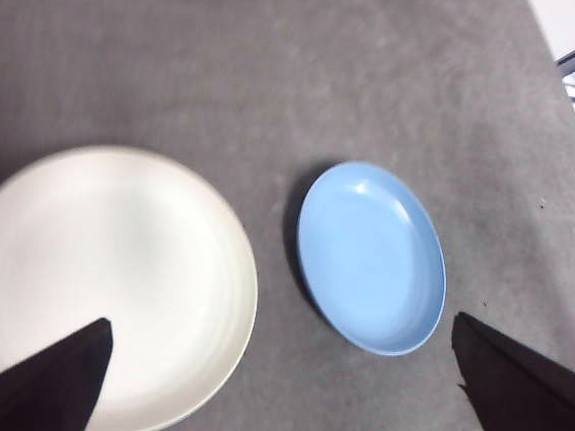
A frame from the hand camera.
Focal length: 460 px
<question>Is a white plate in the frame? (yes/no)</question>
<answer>Yes</answer>
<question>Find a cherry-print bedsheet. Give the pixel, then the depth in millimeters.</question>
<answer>I can't answer that: there isn't a cherry-print bedsheet in the photo.</answer>
